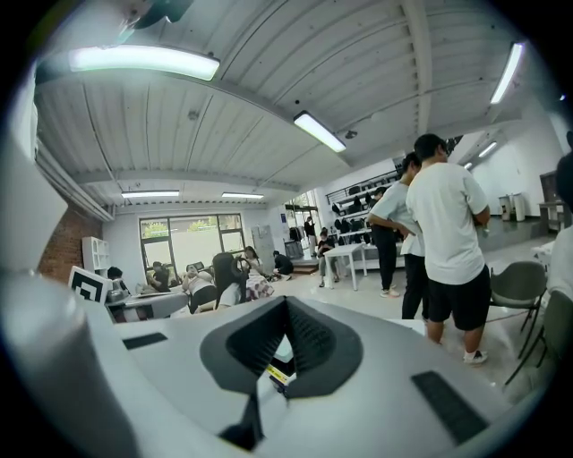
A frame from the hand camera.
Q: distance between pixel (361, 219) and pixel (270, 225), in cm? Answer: I get 326.9 centimetres.
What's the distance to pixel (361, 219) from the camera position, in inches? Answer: Roughly 122.1 inches.
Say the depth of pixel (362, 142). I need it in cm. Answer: Around 253.9 centimetres.
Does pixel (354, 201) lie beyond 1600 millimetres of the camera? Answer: Yes.
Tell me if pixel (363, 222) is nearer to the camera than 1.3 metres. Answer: No.
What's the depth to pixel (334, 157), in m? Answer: 3.064 metres, roughly.
